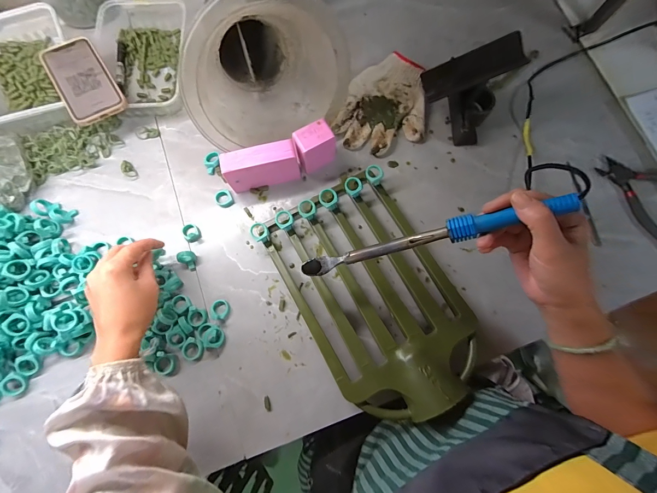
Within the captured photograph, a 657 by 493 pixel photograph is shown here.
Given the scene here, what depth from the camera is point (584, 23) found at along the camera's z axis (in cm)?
60.5

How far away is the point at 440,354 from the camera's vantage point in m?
0.387

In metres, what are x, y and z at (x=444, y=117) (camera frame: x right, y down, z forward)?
(0.203, -0.226, 0.543)

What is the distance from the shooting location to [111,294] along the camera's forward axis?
13.42 inches

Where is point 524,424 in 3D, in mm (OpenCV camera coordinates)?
(177, 161, 280)

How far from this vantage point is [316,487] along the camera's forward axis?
17.05 inches

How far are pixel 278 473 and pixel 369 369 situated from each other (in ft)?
3.013

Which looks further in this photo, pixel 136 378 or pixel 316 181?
pixel 316 181

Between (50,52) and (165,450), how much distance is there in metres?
0.610

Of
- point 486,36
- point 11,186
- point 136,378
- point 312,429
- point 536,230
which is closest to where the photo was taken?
point 536,230

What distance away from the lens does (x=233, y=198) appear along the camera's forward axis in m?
0.494

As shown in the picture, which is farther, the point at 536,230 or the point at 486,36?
the point at 486,36

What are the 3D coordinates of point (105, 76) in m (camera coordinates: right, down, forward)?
(-0.350, -0.267, 0.487)

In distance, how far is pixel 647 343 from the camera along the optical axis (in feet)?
2.393

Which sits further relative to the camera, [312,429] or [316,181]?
[316,181]

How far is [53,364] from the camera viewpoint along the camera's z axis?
43.6 cm

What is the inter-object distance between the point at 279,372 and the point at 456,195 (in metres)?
0.383

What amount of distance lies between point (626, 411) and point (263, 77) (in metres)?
0.651

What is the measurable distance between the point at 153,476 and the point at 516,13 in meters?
0.954

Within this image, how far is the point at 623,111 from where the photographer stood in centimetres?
54.3

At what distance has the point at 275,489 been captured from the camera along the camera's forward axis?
102.4cm

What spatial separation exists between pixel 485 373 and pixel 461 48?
23.34 inches

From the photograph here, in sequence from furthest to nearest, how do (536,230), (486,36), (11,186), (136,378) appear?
(486,36), (11,186), (136,378), (536,230)
